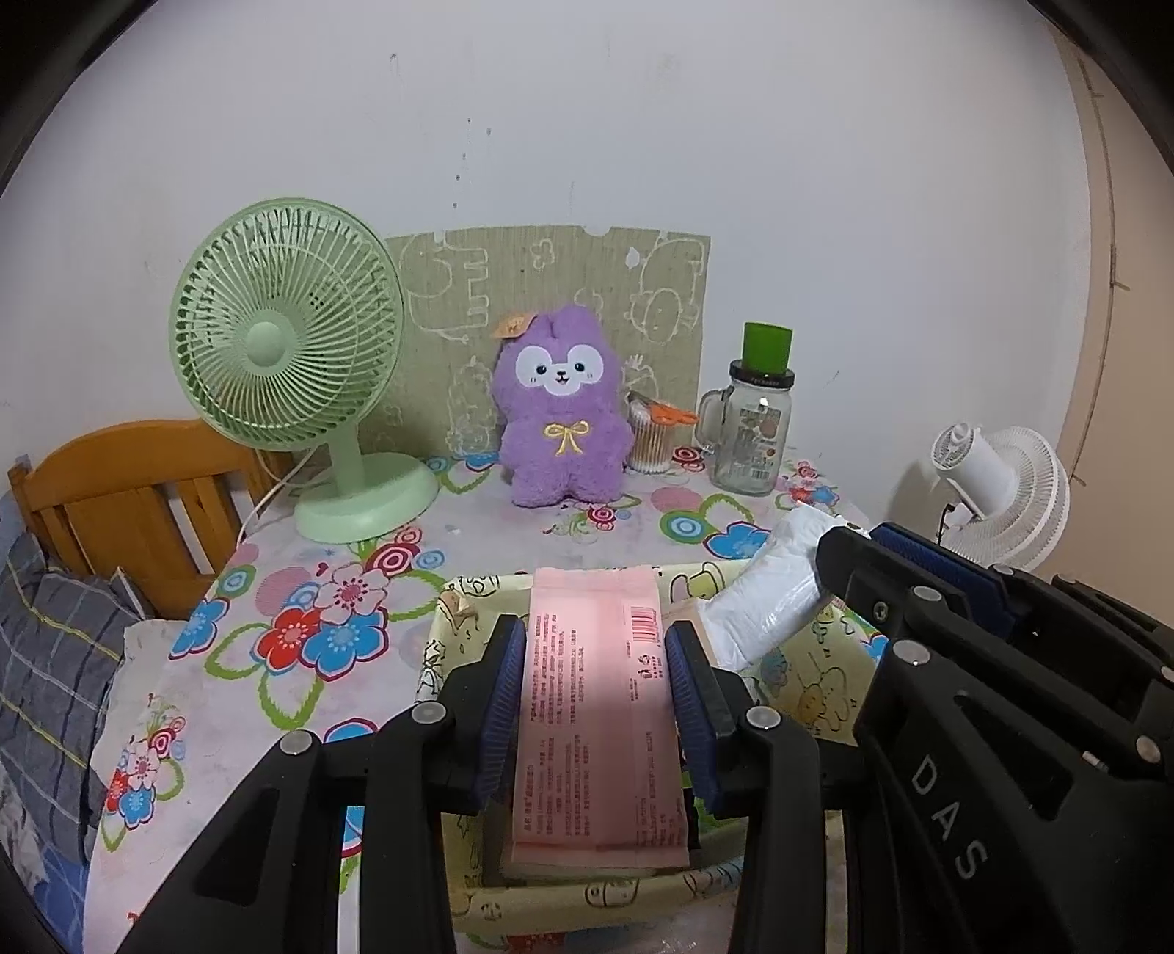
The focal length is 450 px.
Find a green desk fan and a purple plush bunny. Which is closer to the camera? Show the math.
Green desk fan: at (287, 306), depth ≈ 24.8 cm
Purple plush bunny: at (556, 379), depth ≈ 44.0 cm
Depths: 24.8 < 44.0
Closer: green desk fan
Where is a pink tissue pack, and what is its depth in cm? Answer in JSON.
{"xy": [596, 783], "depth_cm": 9.0}
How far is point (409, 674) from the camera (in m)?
0.276
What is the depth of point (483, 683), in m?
0.089
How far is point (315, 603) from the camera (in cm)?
32.5
